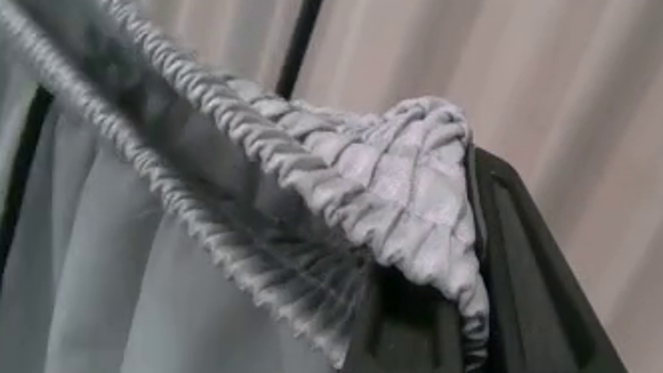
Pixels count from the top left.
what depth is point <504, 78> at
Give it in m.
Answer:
about 1.299 m
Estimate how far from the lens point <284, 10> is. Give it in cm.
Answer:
about 160.1 cm
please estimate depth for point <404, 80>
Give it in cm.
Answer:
about 144.0 cm
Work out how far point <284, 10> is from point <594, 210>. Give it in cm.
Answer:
about 87.8 cm
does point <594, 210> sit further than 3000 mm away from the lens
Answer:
no
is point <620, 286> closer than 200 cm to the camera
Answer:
yes
